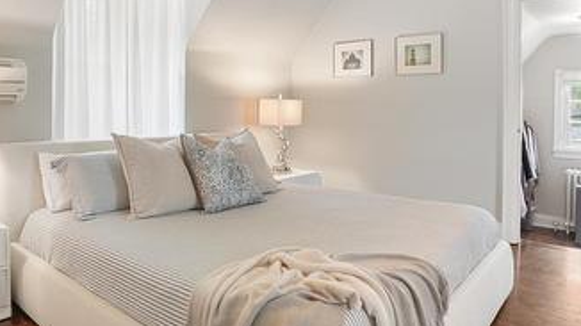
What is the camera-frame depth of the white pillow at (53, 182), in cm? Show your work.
Opposite edges: (51, 152), (56, 212)
Actual size across the line of sight ≈ 35.4 cm
Apparent size = √((56 - 51)² + (212 - 152)²) = 60 px
Focal length ≈ 430 px
Distance from the camera = focal length · actual size / apparent size = 430 · 35.4 / 60 = 253.7 cm
